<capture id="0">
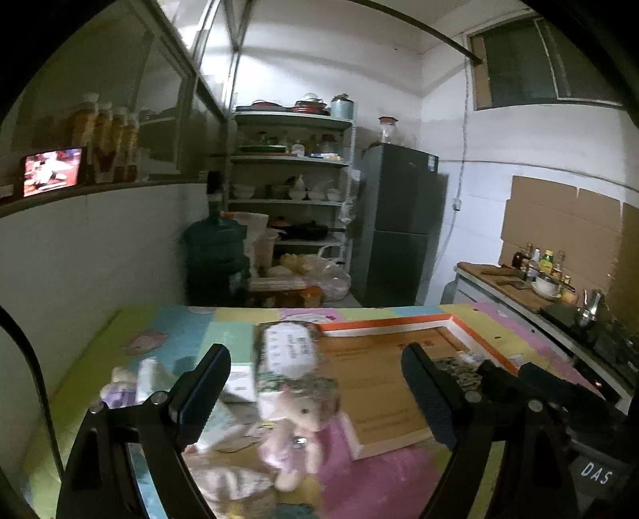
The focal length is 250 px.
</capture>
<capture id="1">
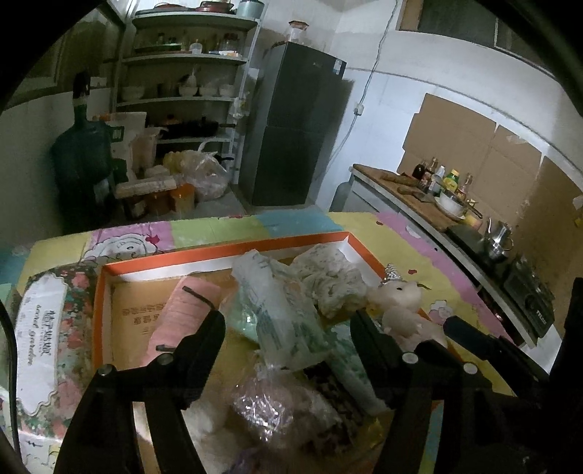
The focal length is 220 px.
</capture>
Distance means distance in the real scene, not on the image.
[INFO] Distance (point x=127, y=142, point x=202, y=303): 1.09 m
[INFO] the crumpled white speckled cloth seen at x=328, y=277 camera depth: 0.22 m
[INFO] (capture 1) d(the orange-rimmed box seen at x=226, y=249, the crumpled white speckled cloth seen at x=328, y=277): 0.10 m
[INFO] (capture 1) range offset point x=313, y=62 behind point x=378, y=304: 1.03 m
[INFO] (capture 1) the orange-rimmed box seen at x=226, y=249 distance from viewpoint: 0.22 m
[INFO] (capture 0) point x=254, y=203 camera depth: 1.98 m
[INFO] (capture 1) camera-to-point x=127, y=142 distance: 0.76 m
